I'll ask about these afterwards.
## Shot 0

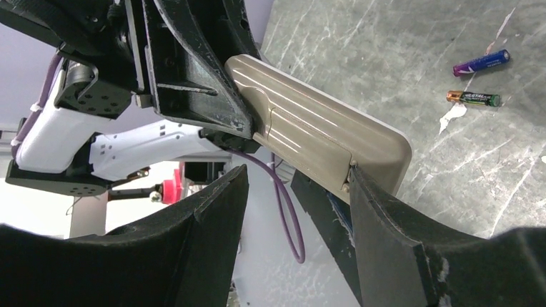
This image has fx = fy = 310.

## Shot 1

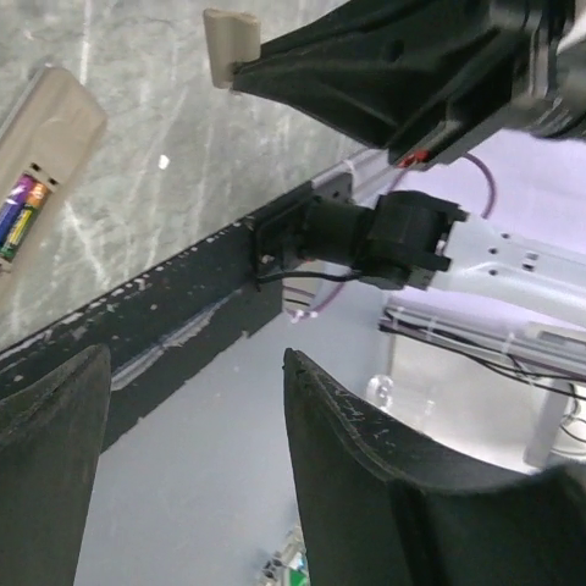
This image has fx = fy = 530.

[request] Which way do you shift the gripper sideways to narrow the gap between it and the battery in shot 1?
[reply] left
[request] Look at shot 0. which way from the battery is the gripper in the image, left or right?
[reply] left
